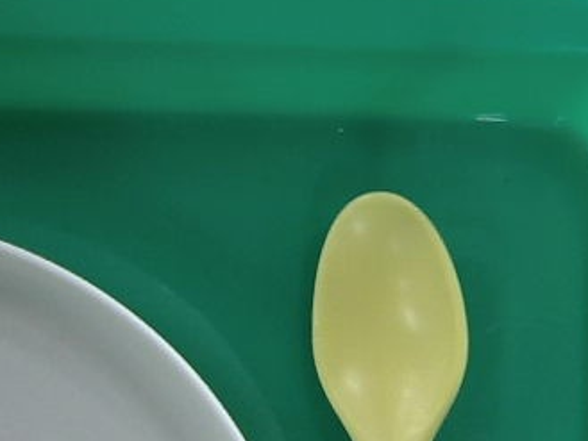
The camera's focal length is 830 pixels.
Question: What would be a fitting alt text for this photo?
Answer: A yellow spoon beside part of a round white dish on a green tray.

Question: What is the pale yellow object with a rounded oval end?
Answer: a spoon

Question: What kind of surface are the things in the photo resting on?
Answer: They are resting on a smooth green surface that looks like a tray with a raised edge.

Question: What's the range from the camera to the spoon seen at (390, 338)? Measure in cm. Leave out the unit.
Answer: 18.2

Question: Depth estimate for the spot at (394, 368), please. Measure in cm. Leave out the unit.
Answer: 18.2

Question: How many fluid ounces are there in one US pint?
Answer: 16 fluid ounces

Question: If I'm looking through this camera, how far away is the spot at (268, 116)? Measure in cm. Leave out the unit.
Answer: 19.1

